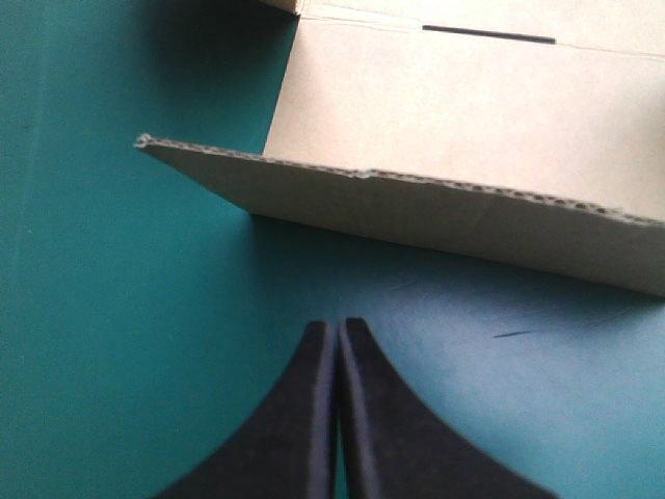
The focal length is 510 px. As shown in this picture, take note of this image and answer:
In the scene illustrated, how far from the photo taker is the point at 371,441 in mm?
70

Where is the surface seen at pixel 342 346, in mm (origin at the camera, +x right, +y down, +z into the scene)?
(3, 24, 101)

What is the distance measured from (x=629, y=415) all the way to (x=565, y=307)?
0.143ft

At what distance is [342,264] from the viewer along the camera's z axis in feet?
0.729

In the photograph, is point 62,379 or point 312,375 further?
point 62,379

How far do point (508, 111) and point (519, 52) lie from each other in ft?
0.097

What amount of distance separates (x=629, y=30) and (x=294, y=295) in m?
0.188

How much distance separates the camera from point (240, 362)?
218 mm

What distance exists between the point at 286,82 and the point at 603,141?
14.3cm

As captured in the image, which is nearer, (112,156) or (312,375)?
(312,375)

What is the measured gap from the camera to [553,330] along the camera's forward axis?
0.203 meters

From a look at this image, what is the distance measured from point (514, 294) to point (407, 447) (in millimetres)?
155

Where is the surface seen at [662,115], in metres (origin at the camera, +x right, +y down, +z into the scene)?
(0.140, -0.045, 0.217)

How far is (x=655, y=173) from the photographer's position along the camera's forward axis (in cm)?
21.2

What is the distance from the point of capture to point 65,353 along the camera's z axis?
0.754 ft

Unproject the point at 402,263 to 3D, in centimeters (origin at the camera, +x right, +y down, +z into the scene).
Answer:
(3.2, 1.7, 21.9)

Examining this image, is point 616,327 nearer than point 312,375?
No

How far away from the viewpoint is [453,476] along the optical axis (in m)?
0.061

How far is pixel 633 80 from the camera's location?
22.3 centimetres

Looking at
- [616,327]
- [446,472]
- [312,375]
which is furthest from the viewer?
[616,327]

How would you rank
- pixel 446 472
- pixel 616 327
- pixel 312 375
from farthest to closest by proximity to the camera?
pixel 616 327
pixel 312 375
pixel 446 472

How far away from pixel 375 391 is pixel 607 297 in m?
0.156

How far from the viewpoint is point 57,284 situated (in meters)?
0.239
